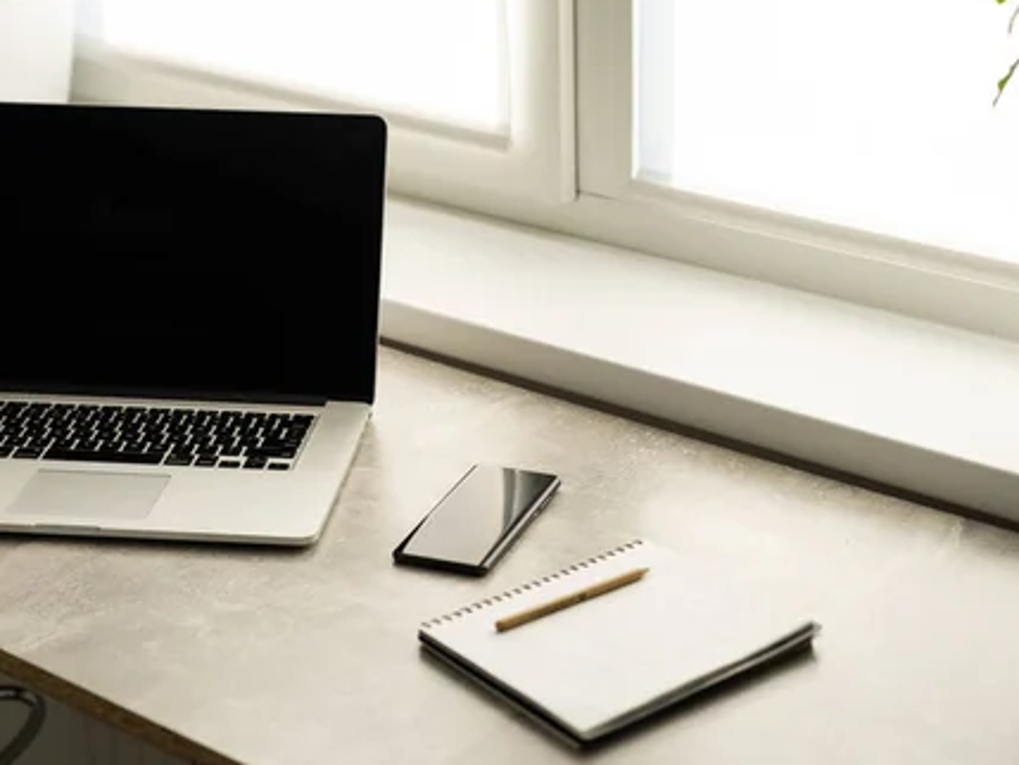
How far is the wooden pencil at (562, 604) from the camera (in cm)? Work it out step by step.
Edges: (494, 628), (648, 571)
Actual size across the line of sight ≈ 10.6 cm
Size in pixels = √((648 - 494)² + (628 - 571)²) = 164 px
Focal length ≈ 2060 px
Depth = focal length · actual size / size in pixels = 2060 · 10.6 / 164 = 133.1 cm
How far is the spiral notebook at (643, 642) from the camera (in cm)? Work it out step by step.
Edges: (418, 637), (817, 627)
Actual size across the line of sight ≈ 24.8 cm
Size in pixels = √((817 - 418)² + (637 - 627)²) = 399 px
Depth = focal length · actual size / size in pixels = 2060 · 24.8 / 399 = 128.0 cm
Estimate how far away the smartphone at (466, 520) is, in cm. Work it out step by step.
Edges: (393, 558), (559, 479)
Actual size across the line of sight ≈ 13.0 cm
Size in pixels = √((559 - 393)² + (558 - 479)²) = 184 px
Depth = focal length · actual size / size in pixels = 2060 · 13.0 / 184 = 145.5 cm
